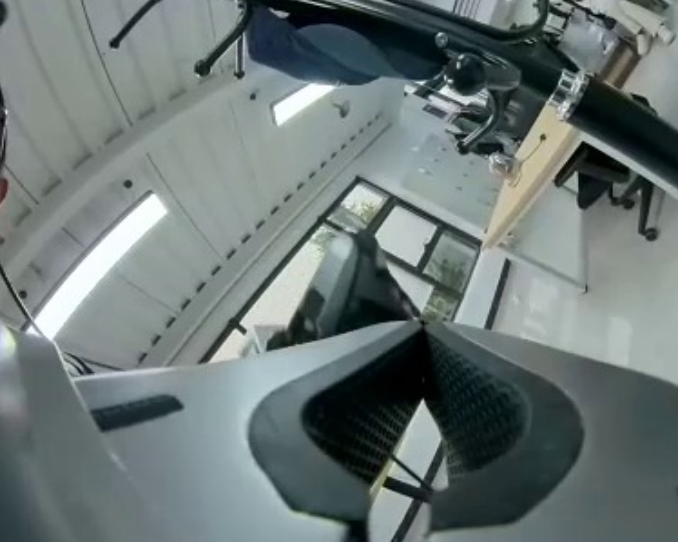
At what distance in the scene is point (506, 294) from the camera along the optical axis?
9.157 ft

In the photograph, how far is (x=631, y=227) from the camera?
979mm

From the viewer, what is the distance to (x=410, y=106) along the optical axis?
14.097 ft

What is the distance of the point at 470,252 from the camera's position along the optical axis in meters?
3.53

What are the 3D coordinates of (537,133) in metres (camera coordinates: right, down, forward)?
(1.098, -0.750, 1.128)

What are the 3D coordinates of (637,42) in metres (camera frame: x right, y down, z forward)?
(2.422, -1.834, 0.842)

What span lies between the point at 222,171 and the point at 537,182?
246.8cm

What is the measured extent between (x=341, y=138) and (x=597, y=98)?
395.1cm

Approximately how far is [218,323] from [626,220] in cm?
385.1

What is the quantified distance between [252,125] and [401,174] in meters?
2.34

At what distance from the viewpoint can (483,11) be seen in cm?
433.8

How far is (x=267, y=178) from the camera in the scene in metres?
2.97

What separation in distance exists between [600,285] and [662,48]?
2.06 meters

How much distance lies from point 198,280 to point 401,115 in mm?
3968

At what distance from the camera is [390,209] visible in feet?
12.84

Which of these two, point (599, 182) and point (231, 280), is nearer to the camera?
point (599, 182)

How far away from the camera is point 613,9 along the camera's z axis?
0.79 meters

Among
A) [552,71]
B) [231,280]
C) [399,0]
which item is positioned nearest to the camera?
[552,71]

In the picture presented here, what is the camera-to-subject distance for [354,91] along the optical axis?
122.96 inches

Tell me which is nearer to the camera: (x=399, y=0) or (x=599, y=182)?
(x=399, y=0)

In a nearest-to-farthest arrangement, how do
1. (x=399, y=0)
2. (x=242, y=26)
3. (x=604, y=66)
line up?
(x=399, y=0), (x=242, y=26), (x=604, y=66)

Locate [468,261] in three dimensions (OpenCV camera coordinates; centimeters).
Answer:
(174.6, -6.6, 350.2)

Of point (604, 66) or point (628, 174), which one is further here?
point (604, 66)
